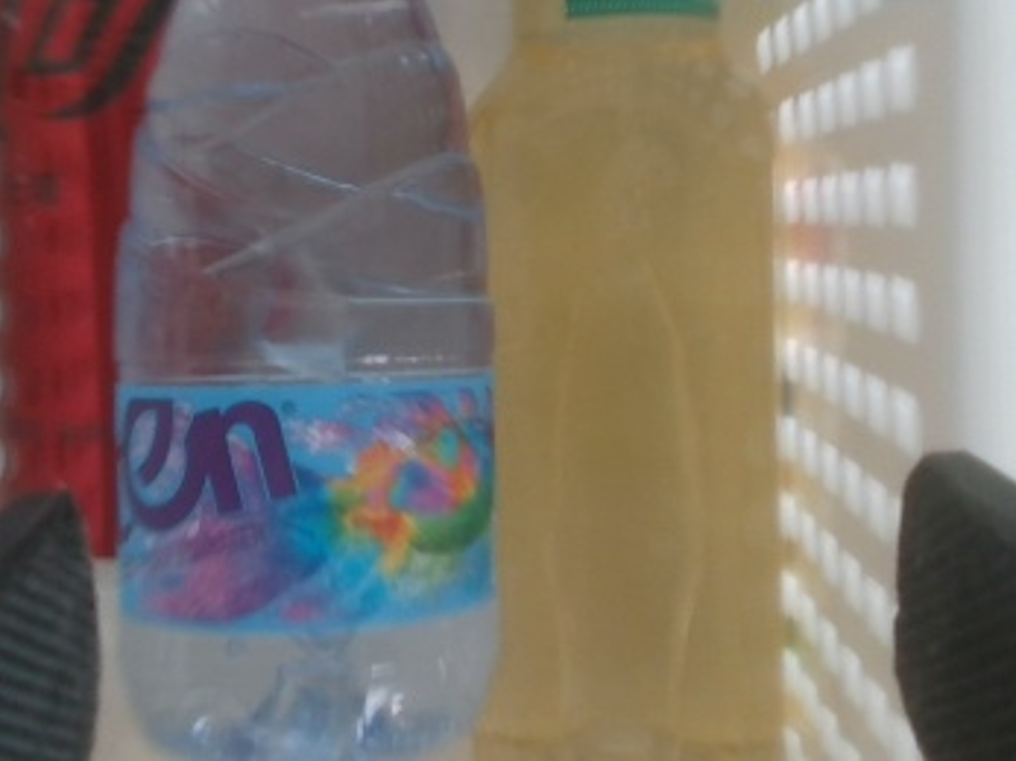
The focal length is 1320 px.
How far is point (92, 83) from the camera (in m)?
0.244
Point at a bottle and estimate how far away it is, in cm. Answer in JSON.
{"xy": [305, 308], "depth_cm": 20.4}
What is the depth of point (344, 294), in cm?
20.4
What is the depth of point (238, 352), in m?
0.204
